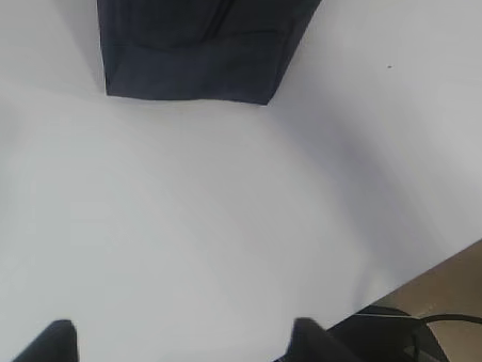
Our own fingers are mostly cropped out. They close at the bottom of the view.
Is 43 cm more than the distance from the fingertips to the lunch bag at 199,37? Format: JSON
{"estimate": true}
